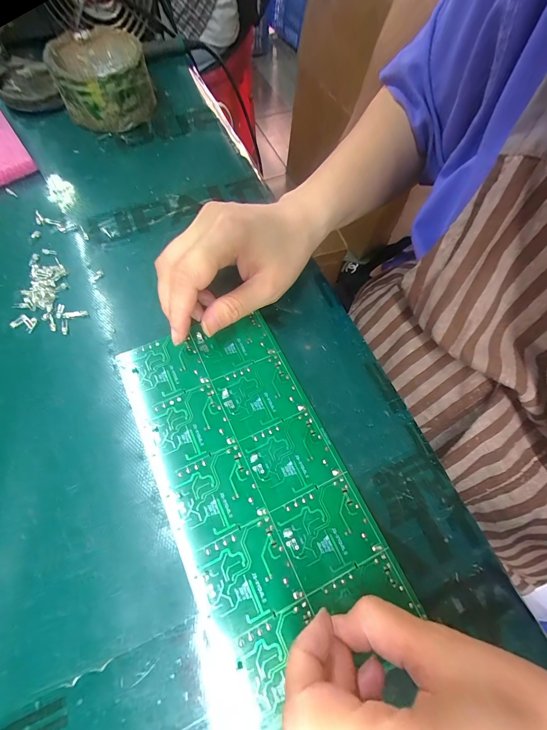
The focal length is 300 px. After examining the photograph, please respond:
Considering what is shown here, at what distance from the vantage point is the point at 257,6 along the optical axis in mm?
763

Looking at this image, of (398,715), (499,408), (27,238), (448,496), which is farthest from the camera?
(27,238)

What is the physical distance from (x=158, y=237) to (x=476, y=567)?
1.097 feet

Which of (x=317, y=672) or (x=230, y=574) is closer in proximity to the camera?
(x=317, y=672)

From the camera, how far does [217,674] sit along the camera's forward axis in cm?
14.5

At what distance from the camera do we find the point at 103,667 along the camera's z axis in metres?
0.143

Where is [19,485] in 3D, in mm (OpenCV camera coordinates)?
(-155, 74, 174)

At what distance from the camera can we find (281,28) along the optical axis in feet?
4.849

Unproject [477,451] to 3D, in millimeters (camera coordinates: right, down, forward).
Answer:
(151, 66, 225)

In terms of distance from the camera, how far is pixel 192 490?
0.573ft

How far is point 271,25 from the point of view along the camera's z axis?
1.398 metres

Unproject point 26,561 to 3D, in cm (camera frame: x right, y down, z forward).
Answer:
(-14.0, 11.2, 15.9)

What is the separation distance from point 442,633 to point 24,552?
8.44 inches

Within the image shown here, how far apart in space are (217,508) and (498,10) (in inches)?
12.71

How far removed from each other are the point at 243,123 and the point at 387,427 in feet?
3.587

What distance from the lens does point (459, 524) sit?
18.4 centimetres

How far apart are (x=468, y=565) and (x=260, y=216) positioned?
250 millimetres

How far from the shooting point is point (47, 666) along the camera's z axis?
0.467 feet

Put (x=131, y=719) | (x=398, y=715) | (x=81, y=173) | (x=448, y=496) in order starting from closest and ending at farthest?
(x=398, y=715) < (x=131, y=719) < (x=448, y=496) < (x=81, y=173)

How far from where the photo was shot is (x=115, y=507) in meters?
0.177

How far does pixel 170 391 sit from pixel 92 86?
0.301 m

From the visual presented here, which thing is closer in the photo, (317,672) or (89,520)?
(317,672)

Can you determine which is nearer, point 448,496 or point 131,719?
point 131,719
